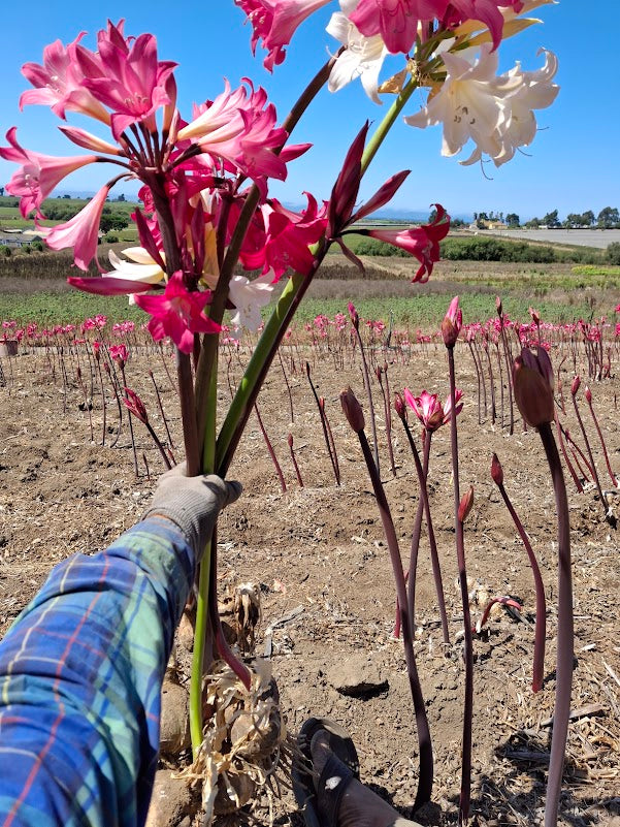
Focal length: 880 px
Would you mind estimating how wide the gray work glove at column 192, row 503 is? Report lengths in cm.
roughly 9.1cm
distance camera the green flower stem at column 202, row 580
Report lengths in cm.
Roughly 100.6cm from the viewpoint.
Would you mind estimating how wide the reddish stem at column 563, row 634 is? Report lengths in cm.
Approximately 1.7cm.
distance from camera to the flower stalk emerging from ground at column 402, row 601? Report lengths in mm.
Approximately 1238mm.
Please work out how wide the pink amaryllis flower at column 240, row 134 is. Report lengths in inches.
I'd estimate 3.9in.
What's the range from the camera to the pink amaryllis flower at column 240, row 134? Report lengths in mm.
The camera is 817mm from the pink amaryllis flower at column 240, row 134.
